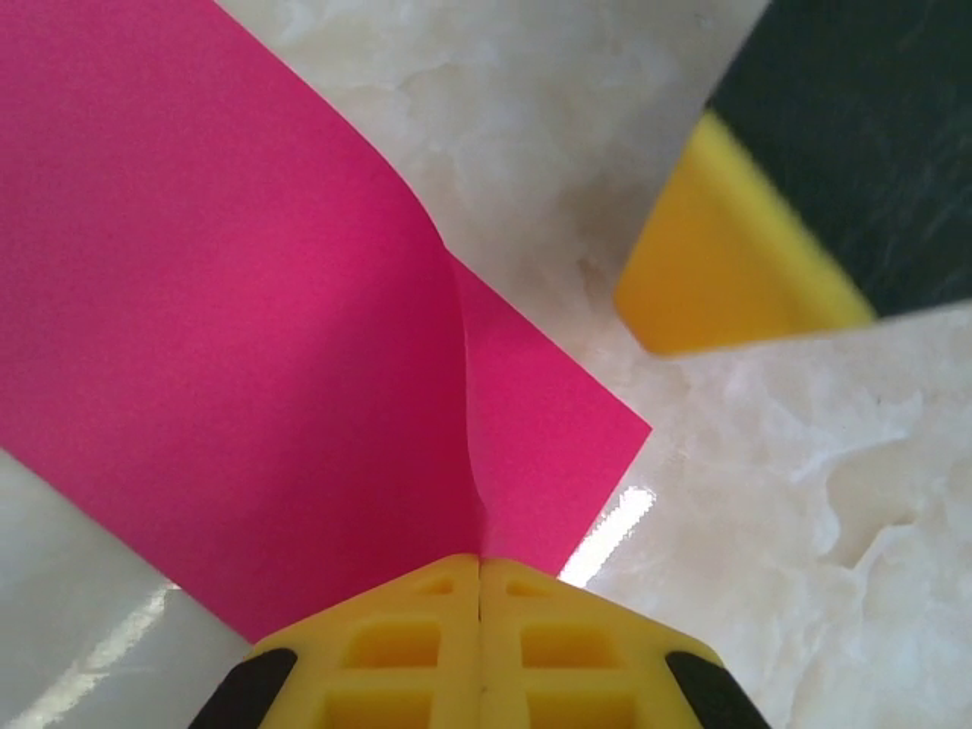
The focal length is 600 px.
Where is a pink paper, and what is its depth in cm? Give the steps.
Location: (248, 340)
Endpoints: (86, 511), (388, 166)
Size in pixels = sqrt((388 - 86)^2 + (511 - 166)^2) = 459 px
Physical size ≈ 10.0 cm
Depth = focal length * physical size / size in pixels = 600 * 10.0 / 459 = 13.1 cm
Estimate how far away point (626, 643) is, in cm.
6.6
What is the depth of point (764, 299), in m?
0.080
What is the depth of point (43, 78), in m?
0.127
